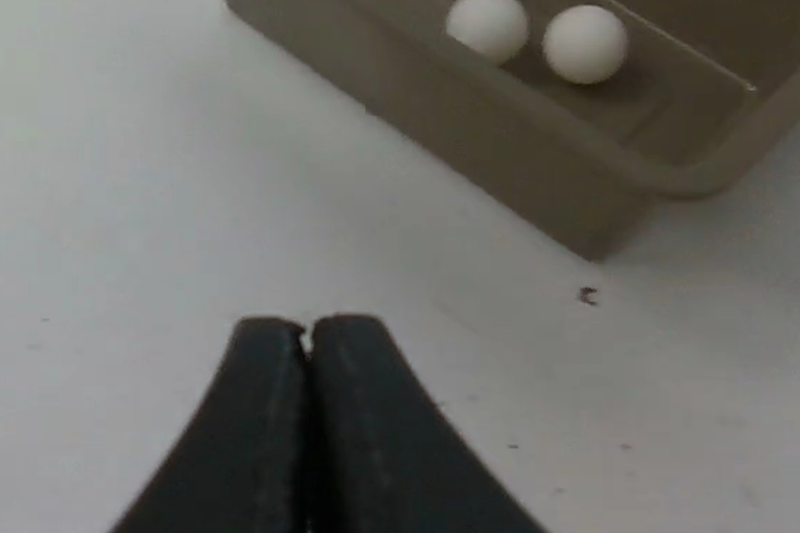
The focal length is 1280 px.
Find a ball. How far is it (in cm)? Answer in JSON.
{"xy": [583, 40], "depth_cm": 63.2}
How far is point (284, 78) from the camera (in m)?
0.64
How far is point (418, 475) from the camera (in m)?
0.09
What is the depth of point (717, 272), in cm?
58.2
